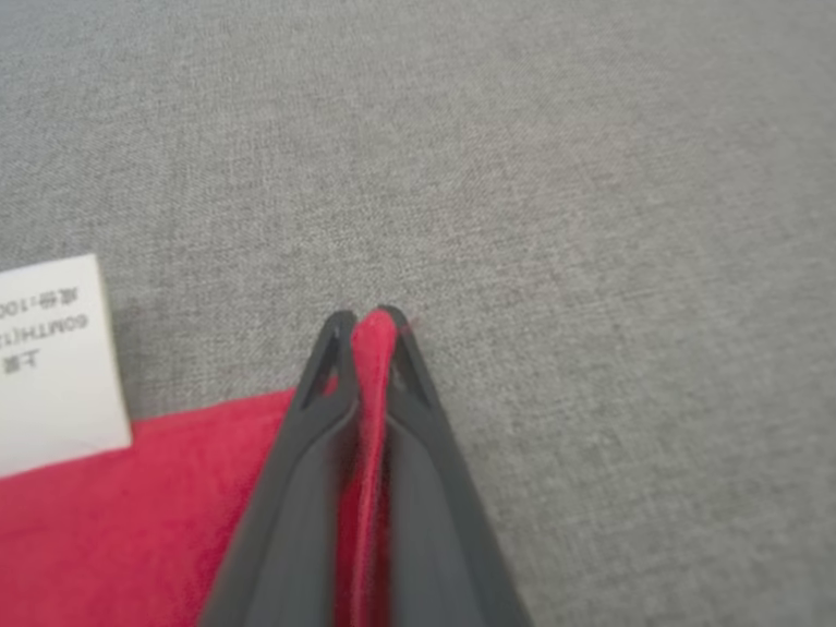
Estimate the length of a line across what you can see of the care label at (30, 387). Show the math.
Real size: about 3.0 cm
Endpoints: (7, 271), (46, 465)
Size in pixels = sqrt((46 - 7)^2 + (465 - 271)^2) = 198 px
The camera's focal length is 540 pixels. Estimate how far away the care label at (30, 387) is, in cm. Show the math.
Depth = focal length * real size / size in pixels = 540 * 3.0 / 198 = 8.2 cm
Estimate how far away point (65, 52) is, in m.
0.167
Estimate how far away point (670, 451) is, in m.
0.081
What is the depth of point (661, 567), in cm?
7.3
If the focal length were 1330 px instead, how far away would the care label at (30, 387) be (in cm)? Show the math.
Depth = focal length * real size / size in pixels = 1330 * 3.0 / 198 = 20.2 cm
